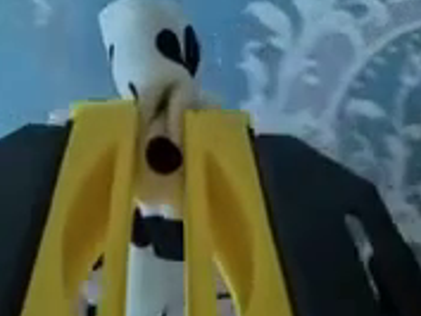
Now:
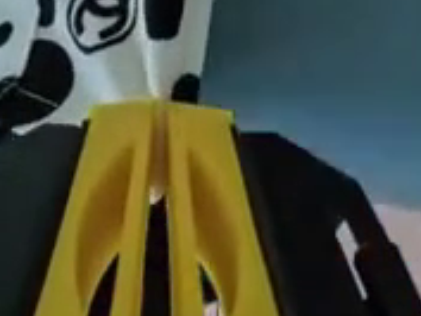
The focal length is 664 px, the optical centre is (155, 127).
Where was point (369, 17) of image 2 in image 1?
out of view
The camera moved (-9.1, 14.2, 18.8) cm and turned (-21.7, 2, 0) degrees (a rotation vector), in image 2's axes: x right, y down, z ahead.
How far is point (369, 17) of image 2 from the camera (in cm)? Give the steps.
In image 1: out of view, so can't triangulate
Depth by eye ≈ 26.3 cm
